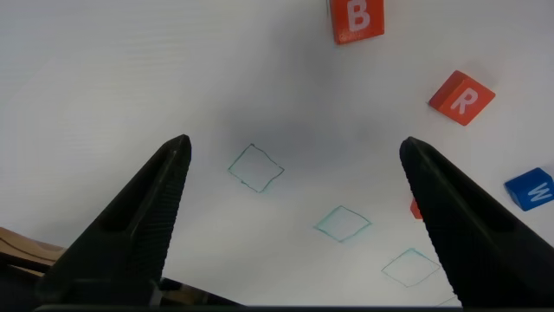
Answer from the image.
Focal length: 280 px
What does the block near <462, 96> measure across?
3.4 centimetres.
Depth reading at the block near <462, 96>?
19.9 centimetres.
